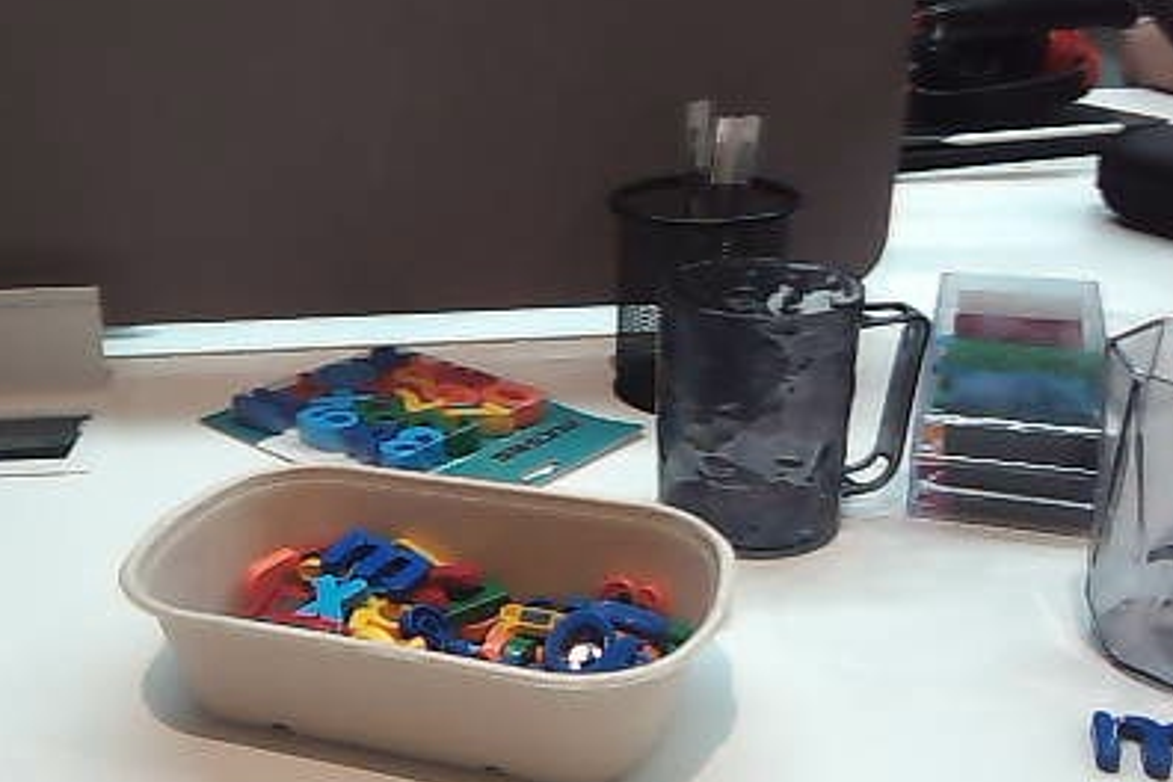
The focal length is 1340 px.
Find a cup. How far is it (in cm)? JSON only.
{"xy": [753, 330], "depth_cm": 48.0}
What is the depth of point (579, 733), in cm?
36.7
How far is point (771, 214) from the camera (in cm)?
61.7
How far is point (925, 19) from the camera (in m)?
1.16
